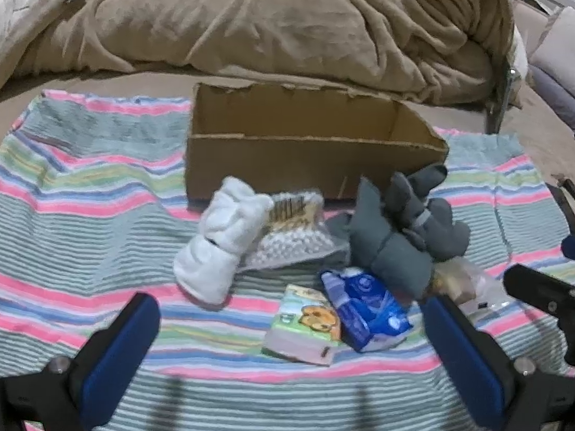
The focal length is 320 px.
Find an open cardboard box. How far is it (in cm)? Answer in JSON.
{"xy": [313, 169], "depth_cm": 27.1}
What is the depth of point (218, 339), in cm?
20.6
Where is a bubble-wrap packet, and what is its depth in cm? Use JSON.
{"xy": [292, 231], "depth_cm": 24.1}
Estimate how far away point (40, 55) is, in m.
0.40
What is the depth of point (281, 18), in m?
0.47
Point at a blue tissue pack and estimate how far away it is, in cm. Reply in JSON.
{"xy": [370, 309], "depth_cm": 22.5}
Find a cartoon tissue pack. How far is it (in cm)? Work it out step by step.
Pixel: (305, 332)
Edge pixels: (274, 316), (340, 336)
Size in pixels = √((340 − 274)² + (336 − 316)²) = 69 px
Actual size ≈ 4.4 cm
Distance = focal length × actual size ÷ size in pixels = 320 × 4.4 ÷ 69 = 20.4 cm
